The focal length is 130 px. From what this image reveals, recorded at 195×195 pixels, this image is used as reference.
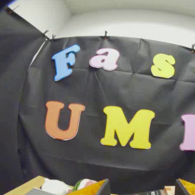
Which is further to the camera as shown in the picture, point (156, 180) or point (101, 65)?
point (101, 65)

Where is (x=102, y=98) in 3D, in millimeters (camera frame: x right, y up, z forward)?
(40, -7, 1006)

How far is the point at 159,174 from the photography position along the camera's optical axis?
2.358ft

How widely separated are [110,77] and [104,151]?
24.76 inches

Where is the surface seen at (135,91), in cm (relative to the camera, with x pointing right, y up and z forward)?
(27.3, 5.5, 96.6)

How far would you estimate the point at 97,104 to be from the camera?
1003mm

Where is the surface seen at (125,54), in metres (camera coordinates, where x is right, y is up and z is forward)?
(0.204, 0.424, 1.097)

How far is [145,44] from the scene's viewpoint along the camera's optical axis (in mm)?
1093

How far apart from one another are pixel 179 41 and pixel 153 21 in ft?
1.465

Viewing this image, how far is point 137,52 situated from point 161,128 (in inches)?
29.57

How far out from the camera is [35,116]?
1.096 metres

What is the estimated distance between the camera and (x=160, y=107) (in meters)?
0.888

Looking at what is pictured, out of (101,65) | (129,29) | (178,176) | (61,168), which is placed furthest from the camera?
(129,29)

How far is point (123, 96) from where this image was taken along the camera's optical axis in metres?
0.973

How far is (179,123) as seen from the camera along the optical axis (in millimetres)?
811

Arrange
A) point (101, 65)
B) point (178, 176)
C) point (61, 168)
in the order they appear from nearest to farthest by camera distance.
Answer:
point (178, 176)
point (61, 168)
point (101, 65)

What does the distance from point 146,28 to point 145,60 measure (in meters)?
0.507

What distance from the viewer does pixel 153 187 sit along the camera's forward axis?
695 millimetres

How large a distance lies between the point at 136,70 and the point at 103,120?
0.509 m

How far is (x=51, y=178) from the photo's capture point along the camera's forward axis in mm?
901

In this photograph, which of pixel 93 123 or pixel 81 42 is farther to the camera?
pixel 81 42

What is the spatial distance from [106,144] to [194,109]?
0.727 meters

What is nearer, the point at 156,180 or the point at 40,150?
the point at 156,180
